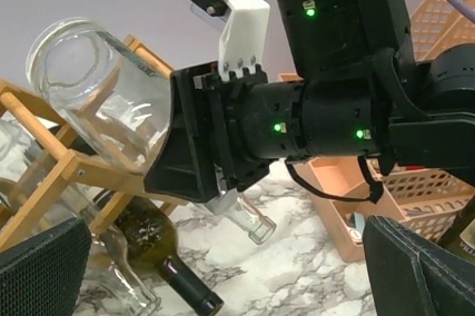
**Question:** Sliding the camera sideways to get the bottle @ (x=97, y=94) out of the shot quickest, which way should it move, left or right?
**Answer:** right

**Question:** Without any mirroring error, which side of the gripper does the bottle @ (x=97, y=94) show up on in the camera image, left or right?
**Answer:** left

